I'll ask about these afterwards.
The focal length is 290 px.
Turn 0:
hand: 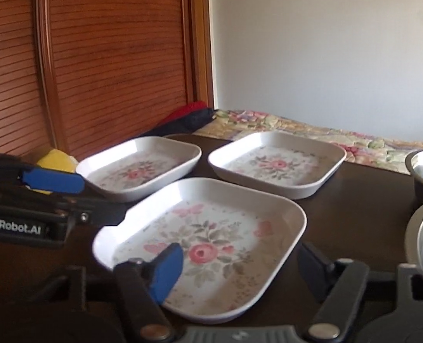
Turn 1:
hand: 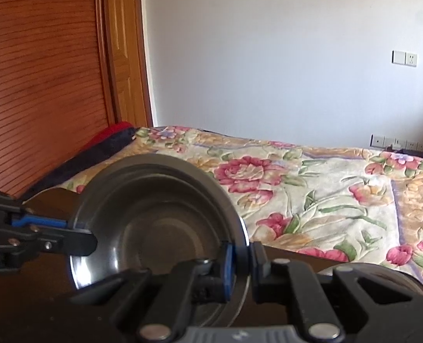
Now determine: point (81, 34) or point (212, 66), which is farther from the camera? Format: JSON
{"answer": "point (212, 66)"}
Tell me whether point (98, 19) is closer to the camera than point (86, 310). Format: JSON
{"answer": false}
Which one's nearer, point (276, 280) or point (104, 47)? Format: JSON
{"answer": "point (276, 280)"}
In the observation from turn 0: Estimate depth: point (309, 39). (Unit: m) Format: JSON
{"answer_m": 1.82}
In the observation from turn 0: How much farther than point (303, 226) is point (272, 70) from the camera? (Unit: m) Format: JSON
{"answer_m": 1.86}
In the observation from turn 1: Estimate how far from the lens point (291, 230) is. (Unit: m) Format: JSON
{"answer_m": 0.77}
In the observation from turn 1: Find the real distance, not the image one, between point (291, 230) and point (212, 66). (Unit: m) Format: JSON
{"answer_m": 1.61}
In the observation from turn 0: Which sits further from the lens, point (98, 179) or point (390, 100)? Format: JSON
{"answer": "point (390, 100)"}
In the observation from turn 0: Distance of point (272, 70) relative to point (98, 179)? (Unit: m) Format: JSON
{"answer_m": 1.97}
